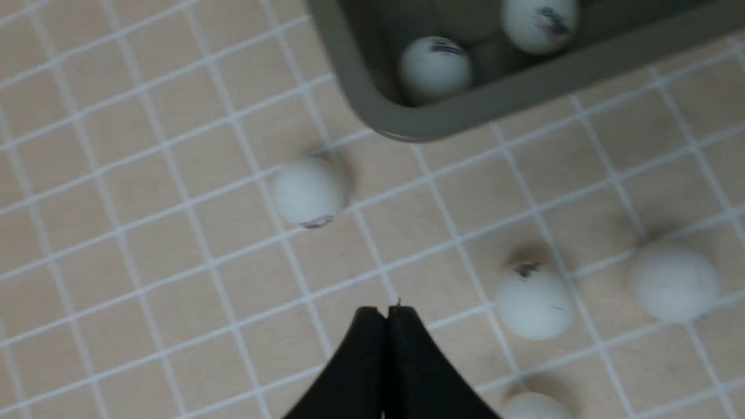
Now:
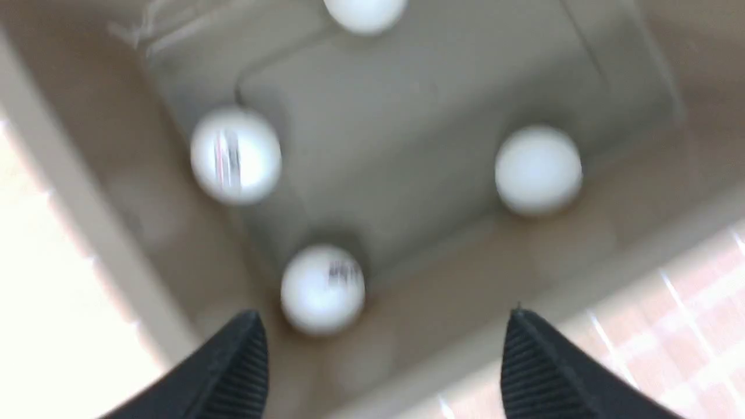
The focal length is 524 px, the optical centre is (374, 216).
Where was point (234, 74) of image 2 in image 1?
out of view
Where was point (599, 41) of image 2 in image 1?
out of view
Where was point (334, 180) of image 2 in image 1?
out of view
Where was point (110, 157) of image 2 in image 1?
out of view
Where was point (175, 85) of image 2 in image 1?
out of view
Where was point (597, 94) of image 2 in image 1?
out of view
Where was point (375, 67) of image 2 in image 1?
out of view
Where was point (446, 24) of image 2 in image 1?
out of view
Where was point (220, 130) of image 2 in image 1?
out of view
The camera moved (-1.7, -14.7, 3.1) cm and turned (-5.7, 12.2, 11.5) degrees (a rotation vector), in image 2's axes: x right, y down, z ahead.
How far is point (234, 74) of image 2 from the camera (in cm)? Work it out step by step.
In image 1: out of view, so can't triangulate
Depth by eye ~ 26.3 cm
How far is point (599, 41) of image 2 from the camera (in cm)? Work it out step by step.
In image 1: out of view, so can't triangulate
Depth by eye ~ 28.0 cm
